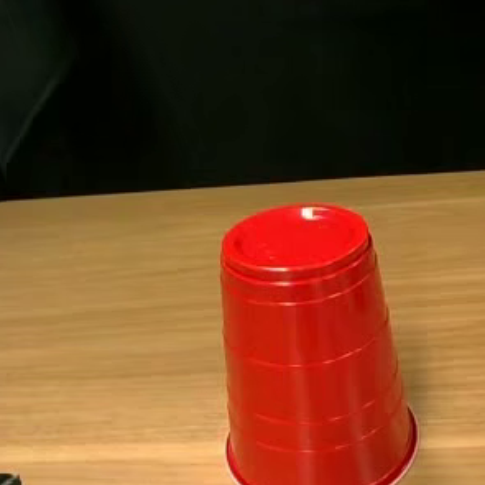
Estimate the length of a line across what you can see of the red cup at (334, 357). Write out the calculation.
Actual span ≈ 7.2 cm
Edges: (227, 362), (394, 355)
Span in pixels = sqrt((394 - 227)^2 + (362 - 355)^2) = 167 px
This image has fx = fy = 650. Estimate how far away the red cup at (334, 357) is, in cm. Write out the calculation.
Depth = focal length * actual span / span in pixels = 650 * 7.2 / 167 = 28.0 cm
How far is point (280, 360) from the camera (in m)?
0.255
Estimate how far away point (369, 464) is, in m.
0.283
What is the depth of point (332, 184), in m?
0.606
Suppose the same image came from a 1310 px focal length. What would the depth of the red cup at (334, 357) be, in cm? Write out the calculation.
Depth = focal length * actual span / span in pixels = 1310 * 7.2 / 167 = 56.5 cm
